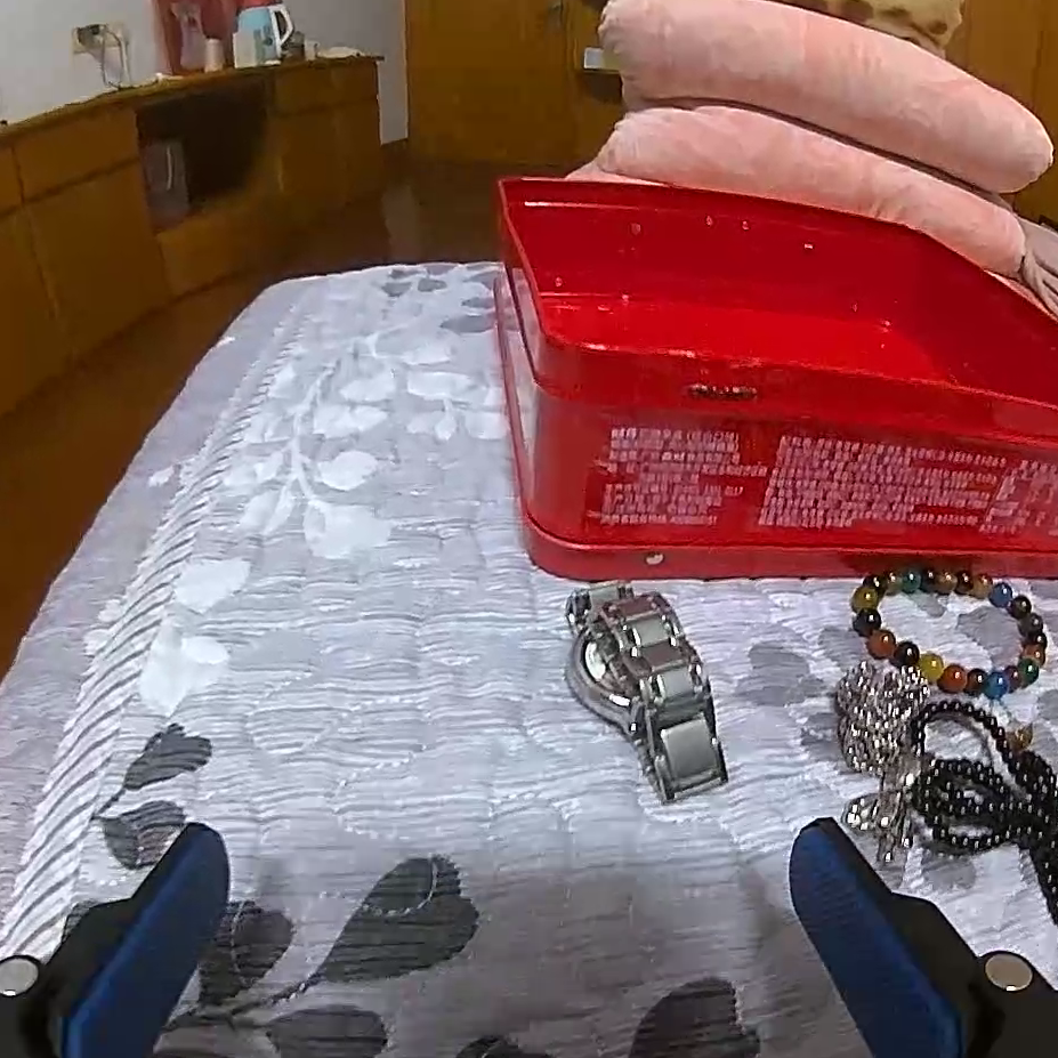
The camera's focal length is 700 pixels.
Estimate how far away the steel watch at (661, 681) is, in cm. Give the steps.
True span ≈ 2.6 cm
Endpoints: (595, 715), (700, 662)
Span in pixels = √((700 − 595)² + (715 − 662)²) = 118 px
Distance from the camera = focal length × true span ÷ span in pixels = 700 × 2.6 ÷ 118 = 15.4 cm
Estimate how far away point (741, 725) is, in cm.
15.9
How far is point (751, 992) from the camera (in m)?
0.115
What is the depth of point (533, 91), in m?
2.878
